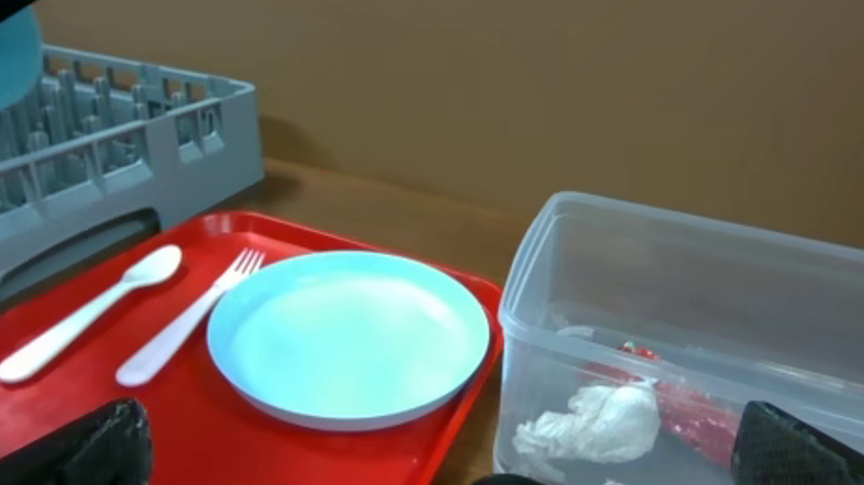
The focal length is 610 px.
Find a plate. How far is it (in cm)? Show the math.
Pixel: (349, 332)
Opposite edges: (208, 340), (488, 340)
Apparent span = 488 - 208 = 280 px
Physical span: about 17.8 cm
Distance = focal length * physical span / apparent span = 610 * 17.8 / 280 = 38.8 cm
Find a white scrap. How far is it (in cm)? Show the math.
Pixel: (604, 433)
Opposite edges: (521, 424), (658, 424)
Apparent span = 658 - 521 = 137 px
Physical span: about 6.5 cm
Distance = focal length * physical span / apparent span = 610 * 6.5 / 137 = 28.9 cm
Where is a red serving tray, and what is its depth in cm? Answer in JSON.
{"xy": [263, 480], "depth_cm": 30.8}
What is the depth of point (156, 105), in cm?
68.2
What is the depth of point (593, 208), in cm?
41.6
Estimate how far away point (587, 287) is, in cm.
44.4
